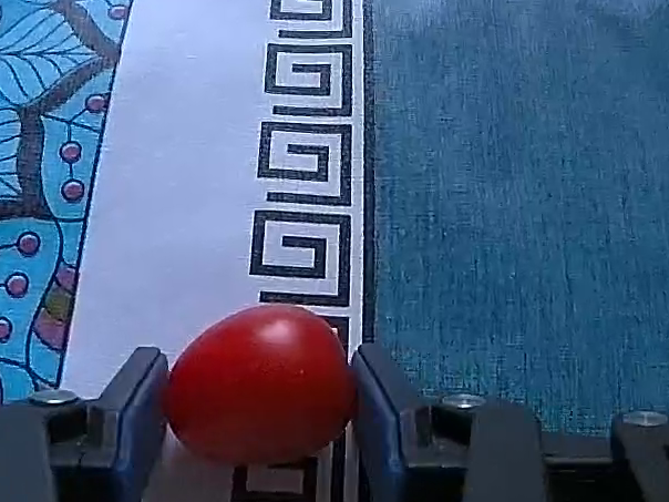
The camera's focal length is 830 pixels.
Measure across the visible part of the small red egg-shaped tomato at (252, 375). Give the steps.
Physical span ≈ 2.9 cm
Edges: (233, 314), (280, 464)
Apparent span = √((280 − 233)² + (464 − 314)²) = 157 px
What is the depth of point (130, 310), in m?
0.172
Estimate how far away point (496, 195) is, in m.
0.189
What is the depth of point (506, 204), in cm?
18.8
